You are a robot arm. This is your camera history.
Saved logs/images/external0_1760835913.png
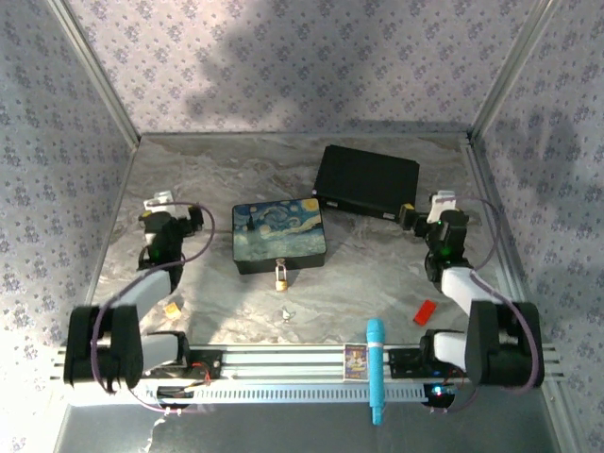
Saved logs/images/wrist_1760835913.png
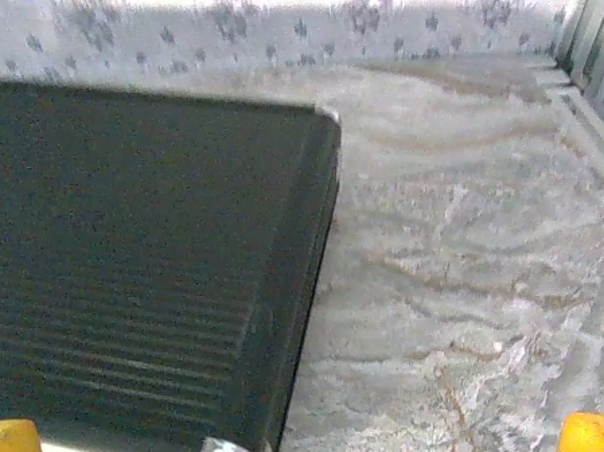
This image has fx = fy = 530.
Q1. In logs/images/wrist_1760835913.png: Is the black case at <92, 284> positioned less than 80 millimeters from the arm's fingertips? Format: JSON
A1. {"result": false}

